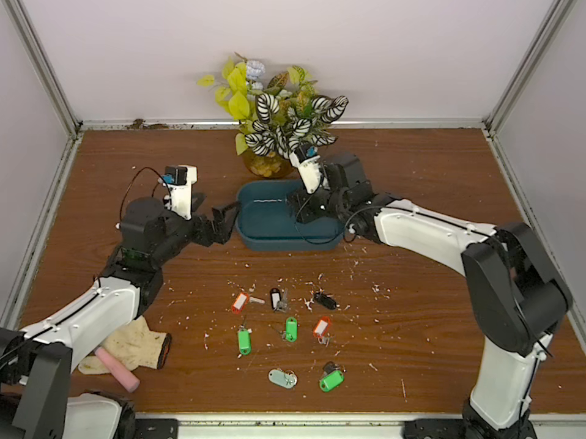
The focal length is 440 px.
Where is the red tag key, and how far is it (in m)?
(321, 330), 0.873 m
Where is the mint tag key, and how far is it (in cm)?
(278, 376), 82.0 cm
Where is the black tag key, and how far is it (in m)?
(277, 303), 0.909 m
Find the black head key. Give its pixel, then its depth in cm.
(323, 299), 91.3 cm
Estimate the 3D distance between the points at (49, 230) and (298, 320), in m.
0.616
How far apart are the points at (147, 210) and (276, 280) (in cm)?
38.2
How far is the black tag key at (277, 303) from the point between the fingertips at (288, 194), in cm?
22.6
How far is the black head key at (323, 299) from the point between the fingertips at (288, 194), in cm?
22.8
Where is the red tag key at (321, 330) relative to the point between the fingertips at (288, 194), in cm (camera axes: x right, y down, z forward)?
6.0, 26.2, -7.7
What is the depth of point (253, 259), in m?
0.973
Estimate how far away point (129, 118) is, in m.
1.293
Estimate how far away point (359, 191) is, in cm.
75.2
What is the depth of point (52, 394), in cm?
43.2
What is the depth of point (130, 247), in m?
0.673
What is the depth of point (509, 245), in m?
0.553
